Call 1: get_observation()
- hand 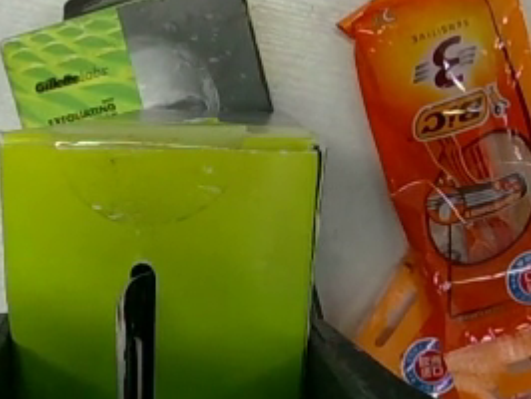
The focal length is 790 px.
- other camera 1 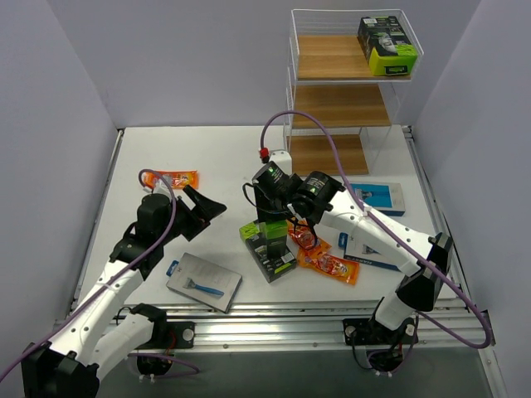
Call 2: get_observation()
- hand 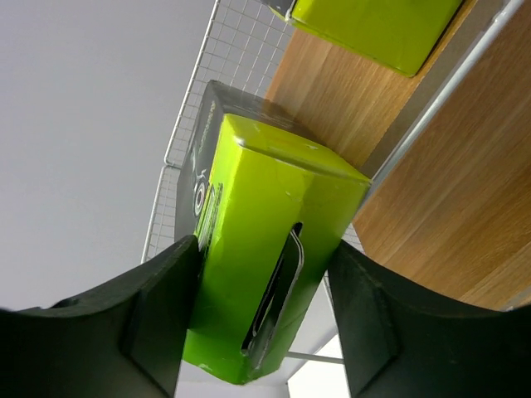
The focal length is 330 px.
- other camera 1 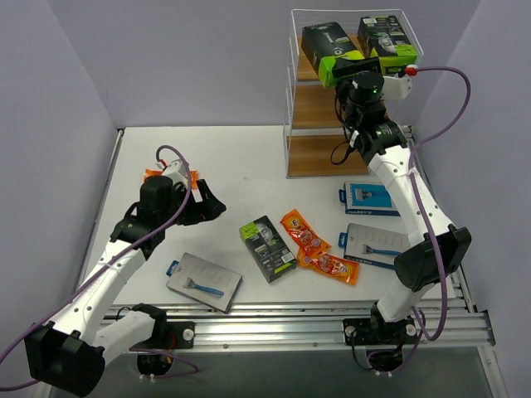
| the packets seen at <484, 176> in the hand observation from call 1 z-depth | 13.6 inches |
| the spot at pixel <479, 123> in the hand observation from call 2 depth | 10.9 inches |
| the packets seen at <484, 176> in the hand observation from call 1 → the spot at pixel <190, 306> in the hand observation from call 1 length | 9.9 inches |
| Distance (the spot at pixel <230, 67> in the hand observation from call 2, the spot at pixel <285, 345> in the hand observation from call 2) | 9.7 inches |
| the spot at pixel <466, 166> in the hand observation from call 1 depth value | 13.6 inches |
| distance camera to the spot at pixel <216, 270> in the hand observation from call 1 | 4.7 inches |
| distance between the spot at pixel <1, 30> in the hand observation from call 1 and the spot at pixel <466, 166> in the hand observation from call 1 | 8.4 inches |
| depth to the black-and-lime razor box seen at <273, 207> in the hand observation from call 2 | 4.2 inches |
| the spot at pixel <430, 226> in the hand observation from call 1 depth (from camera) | 13.7 inches |
